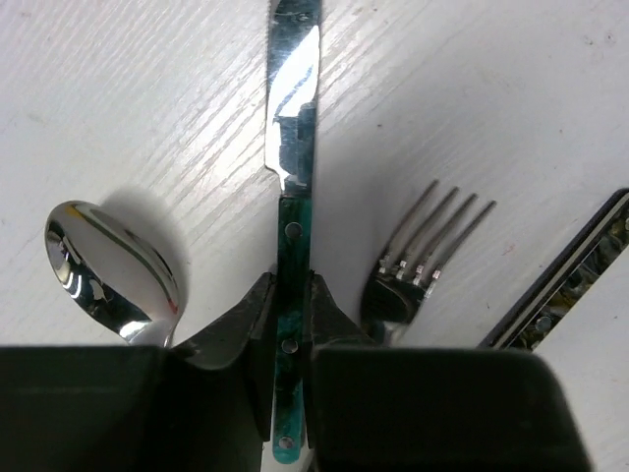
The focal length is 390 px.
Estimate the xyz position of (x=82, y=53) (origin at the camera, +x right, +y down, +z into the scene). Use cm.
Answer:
(-7.7, -6.3, 13.0)

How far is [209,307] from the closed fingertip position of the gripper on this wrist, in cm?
3.5

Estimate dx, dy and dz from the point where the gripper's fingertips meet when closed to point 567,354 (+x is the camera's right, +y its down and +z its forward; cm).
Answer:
(11.0, 2.9, 0.3)

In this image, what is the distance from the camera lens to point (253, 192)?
140 millimetres

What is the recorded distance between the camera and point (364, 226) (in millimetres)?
142

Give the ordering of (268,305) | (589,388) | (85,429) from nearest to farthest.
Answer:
(85,429) < (268,305) < (589,388)

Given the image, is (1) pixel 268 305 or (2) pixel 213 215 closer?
(1) pixel 268 305

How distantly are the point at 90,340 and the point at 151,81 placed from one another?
106 mm

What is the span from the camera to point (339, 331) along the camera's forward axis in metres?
0.088

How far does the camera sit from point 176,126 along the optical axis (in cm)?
13.5

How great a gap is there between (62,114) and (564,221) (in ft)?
0.606

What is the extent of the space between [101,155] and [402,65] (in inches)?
4.34

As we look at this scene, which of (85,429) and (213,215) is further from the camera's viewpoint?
(213,215)

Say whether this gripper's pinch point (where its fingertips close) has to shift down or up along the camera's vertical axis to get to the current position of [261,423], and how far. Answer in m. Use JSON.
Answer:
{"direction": "down", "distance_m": 0.029}

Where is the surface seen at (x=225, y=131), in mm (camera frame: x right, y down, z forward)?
(-29, -38, 135)

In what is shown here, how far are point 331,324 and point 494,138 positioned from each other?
0.297ft

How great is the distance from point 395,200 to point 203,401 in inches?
4.16

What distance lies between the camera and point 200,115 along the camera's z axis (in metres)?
0.134

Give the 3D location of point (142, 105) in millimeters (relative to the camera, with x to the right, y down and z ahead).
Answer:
(-57, -47, 134)

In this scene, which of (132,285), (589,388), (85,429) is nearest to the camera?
(85,429)

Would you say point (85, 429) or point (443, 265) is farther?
point (443, 265)

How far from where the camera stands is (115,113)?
0.442ft

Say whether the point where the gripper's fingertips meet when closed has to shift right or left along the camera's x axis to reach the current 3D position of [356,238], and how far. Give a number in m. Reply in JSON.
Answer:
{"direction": "right", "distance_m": 0.023}

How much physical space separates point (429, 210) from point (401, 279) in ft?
0.090

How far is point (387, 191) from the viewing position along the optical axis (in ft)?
0.454

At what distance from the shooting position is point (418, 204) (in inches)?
5.48

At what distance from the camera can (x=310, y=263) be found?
145 mm
